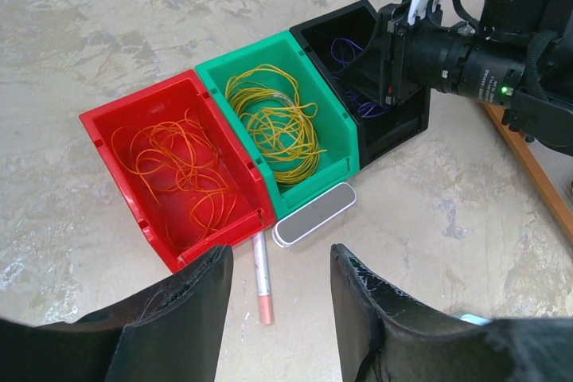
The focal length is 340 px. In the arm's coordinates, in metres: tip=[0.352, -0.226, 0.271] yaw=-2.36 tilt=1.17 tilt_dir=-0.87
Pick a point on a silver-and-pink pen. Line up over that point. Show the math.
Silver-and-pink pen: at (259, 239)
Going straight down, the gripper lands at: (243, 288)
Gap right in the image ~ 0.014 m
Gap up in the image ~ 0.054 m
Image right, in the arm's axes = (cos(yaw), sin(yaw)) = (cos(-2.36), sin(-2.36)) = (-0.710, -0.704)
Image up, in the arm's axes = (-sin(yaw), cos(yaw)) = (0.704, -0.710)
Move = gap right * image right + gap up * image up = 0.014 * (-0.710, -0.704) + 0.054 * (0.704, -0.710) = (0.028, -0.048) m
New position = tip + move = (0.352, -0.226) + (0.028, -0.048) = (0.380, -0.274) m
Distance to move = sqrt(0.028**2 + (-0.048)**2) = 0.056 m
Lined up already (within 0.02 m)? 0.056 >= 0.02, so no
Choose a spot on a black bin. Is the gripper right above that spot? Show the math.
Black bin: at (392, 125)
Going straight down, the gripper lands at: (243, 288)
Gap right in the image ~ 0.185 m
Gap up in the image ~ 0.214 m
Image right, in the arm's axes = (cos(yaw), sin(yaw)) = (cos(-2.36), sin(-2.36)) = (-0.710, -0.704)
Image up, in the arm's axes = (-sin(yaw), cos(yaw)) = (0.704, -0.710)
Move = gap right * image right + gap up * image up = 0.185 * (-0.710, -0.704) + 0.214 * (0.704, -0.710) = (0.019, -0.282) m
New position = tip + move = (0.352, -0.226) + (0.019, -0.282) = (0.371, -0.508) m
Distance to move = sqrt(0.019**2 + (-0.282)**2) = 0.283 m
Lined up (within 0.02 m)? 0.283 >= 0.02, so no
